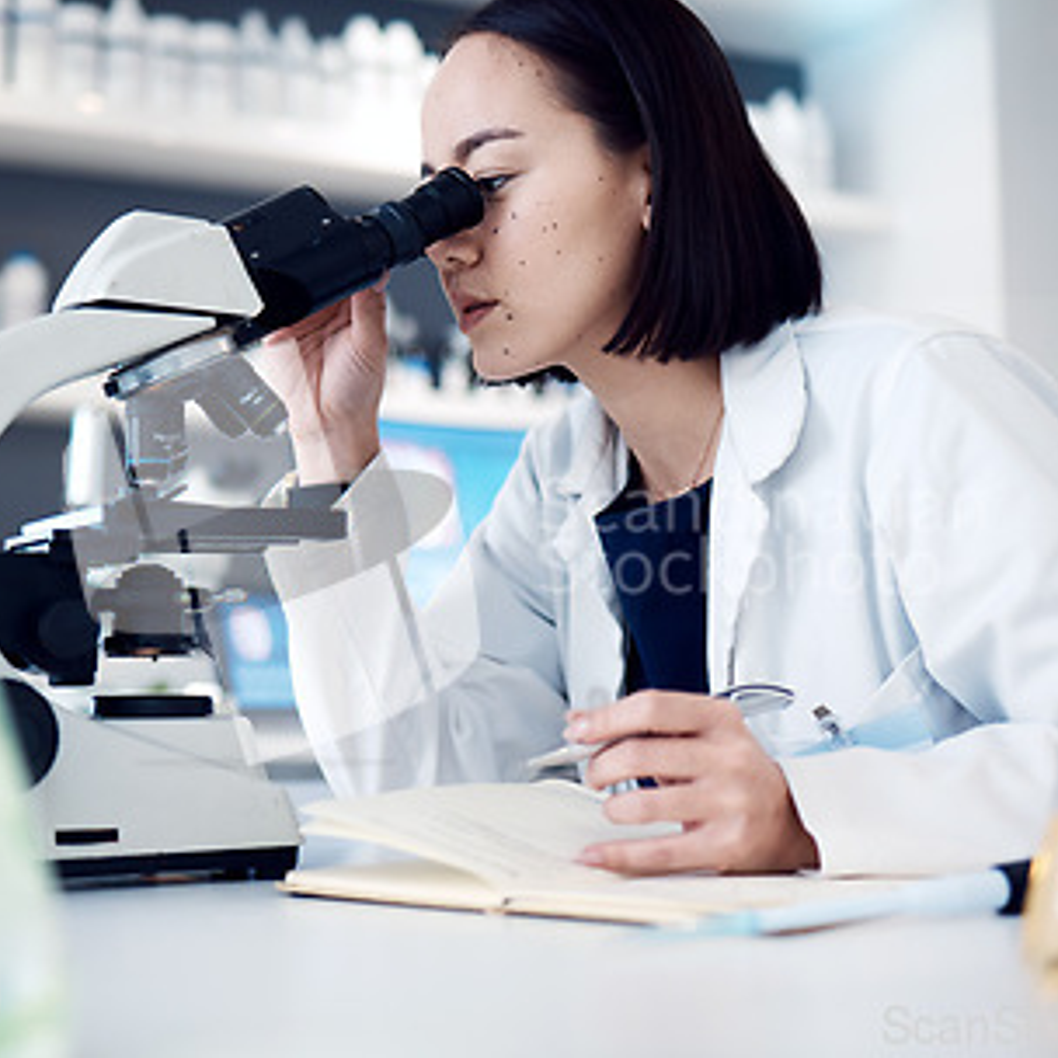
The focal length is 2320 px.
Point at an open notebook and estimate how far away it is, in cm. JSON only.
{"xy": [520, 857], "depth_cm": 98.7}
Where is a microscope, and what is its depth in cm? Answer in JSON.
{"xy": [144, 537], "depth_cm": 112.6}
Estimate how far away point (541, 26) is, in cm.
147.6
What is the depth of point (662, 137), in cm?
145.9
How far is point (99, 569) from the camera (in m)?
1.117
